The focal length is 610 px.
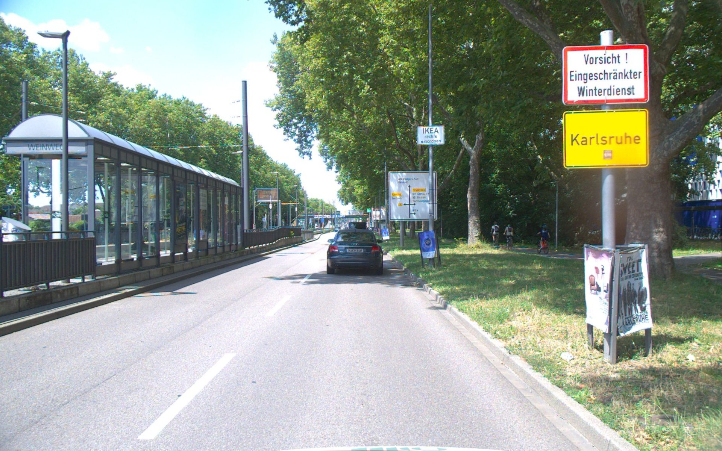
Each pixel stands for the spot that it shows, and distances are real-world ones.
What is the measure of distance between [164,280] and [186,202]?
11.9 feet

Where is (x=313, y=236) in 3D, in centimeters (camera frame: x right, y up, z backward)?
(-675, -179, -7584)

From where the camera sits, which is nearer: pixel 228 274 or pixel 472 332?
pixel 472 332

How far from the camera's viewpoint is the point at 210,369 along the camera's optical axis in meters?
6.79

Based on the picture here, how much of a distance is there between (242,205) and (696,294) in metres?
21.2

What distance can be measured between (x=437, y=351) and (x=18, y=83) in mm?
48615

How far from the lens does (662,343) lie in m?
7.41

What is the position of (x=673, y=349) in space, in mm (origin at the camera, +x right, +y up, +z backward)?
(3674, -1456, -7275)

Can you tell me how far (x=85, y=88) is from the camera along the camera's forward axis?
58.8m

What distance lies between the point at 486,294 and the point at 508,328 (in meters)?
4.06

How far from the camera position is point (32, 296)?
33.8 ft

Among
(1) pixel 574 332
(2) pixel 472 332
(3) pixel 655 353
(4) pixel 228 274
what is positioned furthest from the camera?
(4) pixel 228 274

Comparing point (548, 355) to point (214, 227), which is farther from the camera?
point (214, 227)

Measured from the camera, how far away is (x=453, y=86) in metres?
22.9

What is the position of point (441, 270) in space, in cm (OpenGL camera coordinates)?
(232, -146, -1901)

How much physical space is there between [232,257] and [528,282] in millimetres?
14542

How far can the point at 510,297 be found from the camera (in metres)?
12.0

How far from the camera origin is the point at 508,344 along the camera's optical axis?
7787 millimetres

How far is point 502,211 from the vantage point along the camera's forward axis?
2432 inches

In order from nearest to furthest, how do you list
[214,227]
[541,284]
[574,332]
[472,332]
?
[574,332]
[472,332]
[541,284]
[214,227]

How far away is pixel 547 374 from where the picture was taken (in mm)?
6359

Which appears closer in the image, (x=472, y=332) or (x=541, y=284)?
(x=472, y=332)

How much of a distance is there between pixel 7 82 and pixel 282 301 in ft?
134
